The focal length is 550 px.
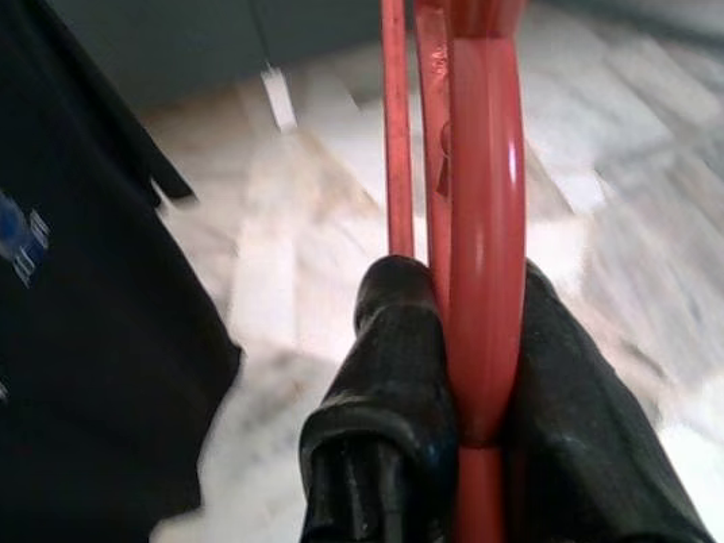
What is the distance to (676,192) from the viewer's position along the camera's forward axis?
917 millimetres

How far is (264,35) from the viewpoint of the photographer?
2.847 feet

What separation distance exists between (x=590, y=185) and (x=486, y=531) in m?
0.99

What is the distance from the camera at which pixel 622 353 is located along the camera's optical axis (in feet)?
2.61

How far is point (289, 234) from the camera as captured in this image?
3.307 feet

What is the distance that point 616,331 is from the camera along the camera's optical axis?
2.666 feet

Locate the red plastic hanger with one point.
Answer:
(485,215)

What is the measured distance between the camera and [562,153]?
39.30 inches

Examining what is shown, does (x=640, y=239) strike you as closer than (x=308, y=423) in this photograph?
No

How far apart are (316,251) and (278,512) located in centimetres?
42.9

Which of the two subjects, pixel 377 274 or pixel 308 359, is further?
pixel 308 359

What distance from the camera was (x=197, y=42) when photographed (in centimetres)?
85.1

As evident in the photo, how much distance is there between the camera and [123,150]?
1.396 feet

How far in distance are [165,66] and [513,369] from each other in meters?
0.94

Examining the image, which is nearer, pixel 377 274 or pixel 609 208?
pixel 377 274

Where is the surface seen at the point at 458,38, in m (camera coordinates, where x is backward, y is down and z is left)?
(-0.059, -0.026, -0.011)

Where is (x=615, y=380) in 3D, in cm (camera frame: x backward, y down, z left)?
(-6.1, 1.2, -2.9)

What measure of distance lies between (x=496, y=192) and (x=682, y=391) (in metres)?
0.84
